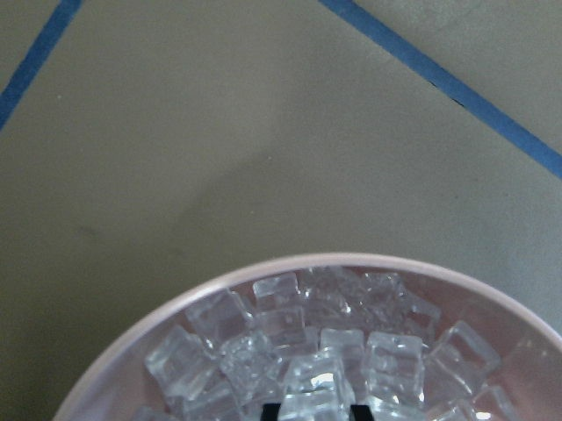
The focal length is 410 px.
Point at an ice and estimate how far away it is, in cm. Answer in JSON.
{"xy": [180, 364], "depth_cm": 17.5}
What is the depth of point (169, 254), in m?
0.218
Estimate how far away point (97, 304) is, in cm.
21.9
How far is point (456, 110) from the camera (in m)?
0.217
